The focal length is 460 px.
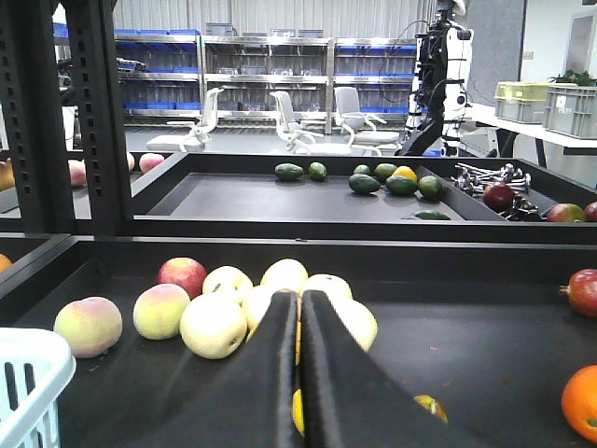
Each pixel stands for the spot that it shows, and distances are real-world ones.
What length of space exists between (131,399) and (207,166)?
1.11m

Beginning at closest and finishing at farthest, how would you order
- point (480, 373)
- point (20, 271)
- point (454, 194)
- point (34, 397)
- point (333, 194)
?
point (34, 397)
point (480, 373)
point (20, 271)
point (454, 194)
point (333, 194)

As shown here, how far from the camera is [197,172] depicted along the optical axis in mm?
1565

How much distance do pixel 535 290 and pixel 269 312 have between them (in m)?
0.82

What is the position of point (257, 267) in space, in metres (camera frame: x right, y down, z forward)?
(-0.067, 0.101, 0.813)

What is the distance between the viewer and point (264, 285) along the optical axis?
2.159ft

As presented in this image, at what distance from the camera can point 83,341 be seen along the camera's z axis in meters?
0.57

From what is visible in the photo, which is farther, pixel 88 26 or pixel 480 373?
pixel 88 26

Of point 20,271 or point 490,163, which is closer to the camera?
point 20,271

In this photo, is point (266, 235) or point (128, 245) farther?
point (266, 235)

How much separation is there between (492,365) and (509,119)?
247.4 centimetres

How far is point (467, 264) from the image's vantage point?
2.658 ft

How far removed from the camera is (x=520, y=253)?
0.80 metres

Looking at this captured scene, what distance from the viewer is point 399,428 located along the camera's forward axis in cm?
6.2

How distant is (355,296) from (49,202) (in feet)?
1.90

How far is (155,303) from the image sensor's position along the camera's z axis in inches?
24.43

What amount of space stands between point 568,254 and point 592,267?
0.05 m

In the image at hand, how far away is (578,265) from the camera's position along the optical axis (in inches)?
31.52

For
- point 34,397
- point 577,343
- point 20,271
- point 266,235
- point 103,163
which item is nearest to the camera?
point 34,397

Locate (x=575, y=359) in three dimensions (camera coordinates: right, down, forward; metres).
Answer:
(0.365, 0.196, 0.607)

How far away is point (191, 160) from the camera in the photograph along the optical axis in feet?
5.10

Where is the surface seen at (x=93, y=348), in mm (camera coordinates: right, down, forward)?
(-252, 173, 581)

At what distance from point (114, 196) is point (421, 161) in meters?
1.05
